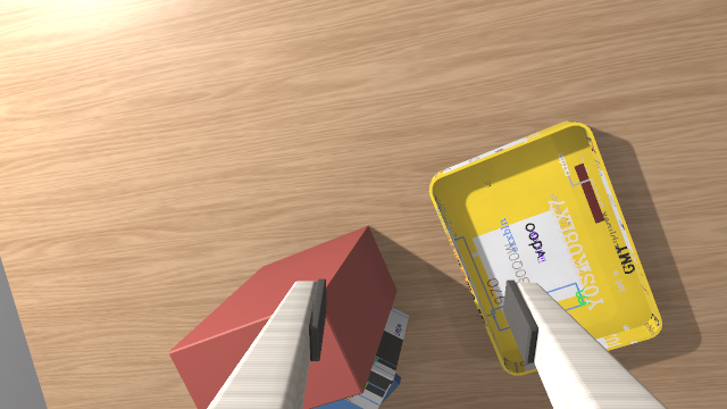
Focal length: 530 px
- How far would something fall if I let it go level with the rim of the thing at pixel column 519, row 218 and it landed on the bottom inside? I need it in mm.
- 15 mm
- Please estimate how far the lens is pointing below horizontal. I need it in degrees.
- 73°
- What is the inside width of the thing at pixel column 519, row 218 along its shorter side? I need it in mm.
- 99 mm
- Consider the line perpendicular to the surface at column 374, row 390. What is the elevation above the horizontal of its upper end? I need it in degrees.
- 90°
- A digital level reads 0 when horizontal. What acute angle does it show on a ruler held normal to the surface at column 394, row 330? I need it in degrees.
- 0°
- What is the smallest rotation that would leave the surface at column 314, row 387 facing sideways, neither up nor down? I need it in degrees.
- 90°
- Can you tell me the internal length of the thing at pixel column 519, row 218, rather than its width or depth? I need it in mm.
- 141 mm
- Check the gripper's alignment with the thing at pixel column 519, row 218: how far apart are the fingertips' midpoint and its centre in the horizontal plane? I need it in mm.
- 87 mm
